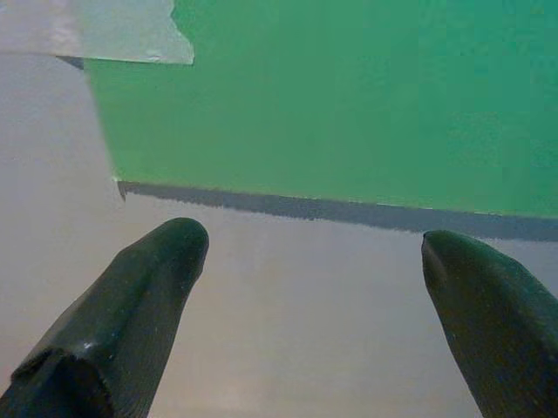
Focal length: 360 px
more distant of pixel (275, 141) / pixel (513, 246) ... pixel (513, 246)
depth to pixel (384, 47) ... 0.180 m
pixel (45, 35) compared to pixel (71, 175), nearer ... pixel (45, 35)
